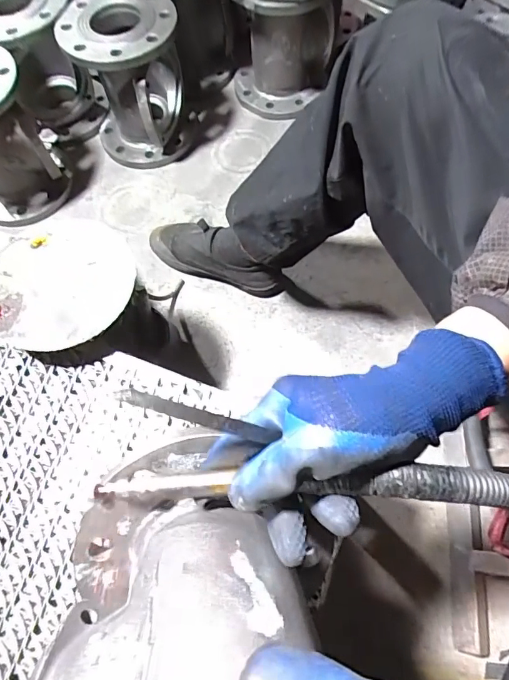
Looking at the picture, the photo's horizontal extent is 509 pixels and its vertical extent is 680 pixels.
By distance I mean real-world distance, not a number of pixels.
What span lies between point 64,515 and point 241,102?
86.7 centimetres

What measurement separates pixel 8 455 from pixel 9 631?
156 millimetres

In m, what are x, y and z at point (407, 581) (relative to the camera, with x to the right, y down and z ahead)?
(0.193, 0.305, 0.569)

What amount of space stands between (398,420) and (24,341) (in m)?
0.388

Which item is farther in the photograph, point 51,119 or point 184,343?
point 51,119

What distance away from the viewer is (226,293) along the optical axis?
30.18 inches

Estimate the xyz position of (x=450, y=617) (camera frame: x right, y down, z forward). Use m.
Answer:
(0.240, 0.339, 0.551)

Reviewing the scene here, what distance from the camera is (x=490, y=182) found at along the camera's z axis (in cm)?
33.0

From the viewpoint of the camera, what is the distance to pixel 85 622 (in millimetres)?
288

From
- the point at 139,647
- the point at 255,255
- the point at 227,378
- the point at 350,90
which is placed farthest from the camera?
the point at 227,378

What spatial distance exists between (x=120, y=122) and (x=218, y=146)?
0.643 feet

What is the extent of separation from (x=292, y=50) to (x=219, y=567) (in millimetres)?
895

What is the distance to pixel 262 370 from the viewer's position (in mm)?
703

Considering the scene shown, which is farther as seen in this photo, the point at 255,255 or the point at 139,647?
the point at 255,255

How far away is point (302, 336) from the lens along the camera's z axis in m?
0.726

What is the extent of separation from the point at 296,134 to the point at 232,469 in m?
0.380

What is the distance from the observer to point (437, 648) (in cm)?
55.2

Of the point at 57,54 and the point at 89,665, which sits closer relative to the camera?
the point at 89,665

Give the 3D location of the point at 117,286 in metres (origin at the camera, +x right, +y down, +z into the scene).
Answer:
(-0.152, -0.059, 0.494)

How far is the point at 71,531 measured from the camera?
42.9 centimetres

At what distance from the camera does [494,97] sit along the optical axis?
337mm

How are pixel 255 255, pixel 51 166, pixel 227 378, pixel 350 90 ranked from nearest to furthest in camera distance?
pixel 350 90
pixel 255 255
pixel 227 378
pixel 51 166

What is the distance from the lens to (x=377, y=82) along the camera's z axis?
358 mm
